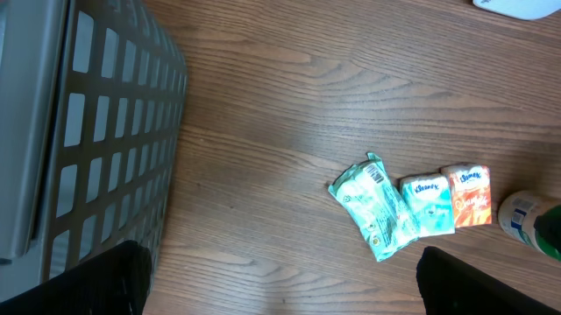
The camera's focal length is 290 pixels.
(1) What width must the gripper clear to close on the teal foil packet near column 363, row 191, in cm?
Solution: 6.5 centimeters
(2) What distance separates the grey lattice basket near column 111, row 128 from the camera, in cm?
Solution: 17.1 centimeters
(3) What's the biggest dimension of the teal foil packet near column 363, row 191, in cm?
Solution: 11.6 centimeters
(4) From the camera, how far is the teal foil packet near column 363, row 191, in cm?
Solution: 35.7 centimeters
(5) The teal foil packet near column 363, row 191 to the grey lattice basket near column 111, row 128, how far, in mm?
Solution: 283 millimeters
